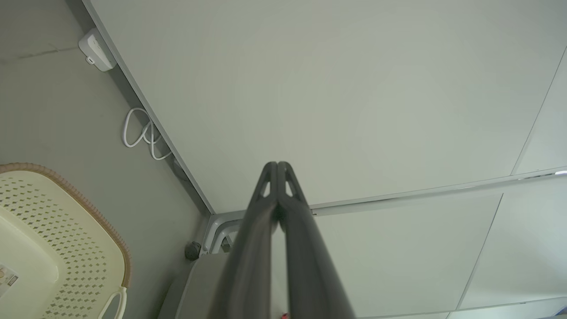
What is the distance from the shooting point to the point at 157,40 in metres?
0.56

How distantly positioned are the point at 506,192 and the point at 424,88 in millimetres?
565

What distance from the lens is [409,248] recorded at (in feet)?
3.28

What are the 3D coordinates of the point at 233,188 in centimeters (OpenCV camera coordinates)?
(-19.3, 14.5, 84.3)

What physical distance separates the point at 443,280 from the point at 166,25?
168.0cm

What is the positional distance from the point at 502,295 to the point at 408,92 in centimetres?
149.8

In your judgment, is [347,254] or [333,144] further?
[347,254]

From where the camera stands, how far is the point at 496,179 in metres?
0.77

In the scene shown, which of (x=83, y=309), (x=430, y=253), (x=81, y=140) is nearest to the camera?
(x=83, y=309)

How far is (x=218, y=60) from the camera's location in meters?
0.59

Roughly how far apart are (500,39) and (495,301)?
5.167 ft

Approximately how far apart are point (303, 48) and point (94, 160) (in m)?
0.61

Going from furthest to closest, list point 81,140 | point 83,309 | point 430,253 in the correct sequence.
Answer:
1. point 430,253
2. point 81,140
3. point 83,309

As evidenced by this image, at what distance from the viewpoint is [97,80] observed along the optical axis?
0.59 m

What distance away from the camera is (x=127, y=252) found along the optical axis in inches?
16.13

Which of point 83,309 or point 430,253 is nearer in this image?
point 83,309

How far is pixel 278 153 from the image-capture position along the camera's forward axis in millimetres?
745

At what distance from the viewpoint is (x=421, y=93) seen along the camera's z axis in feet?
2.04

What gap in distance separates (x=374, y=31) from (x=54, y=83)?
2.555 ft

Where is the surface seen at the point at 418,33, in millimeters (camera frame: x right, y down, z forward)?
(344, -302, 538)

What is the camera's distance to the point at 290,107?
0.66 metres

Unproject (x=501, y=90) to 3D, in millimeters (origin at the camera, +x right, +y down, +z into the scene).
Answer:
(637, -179, 602)

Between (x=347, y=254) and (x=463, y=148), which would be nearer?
(x=463, y=148)
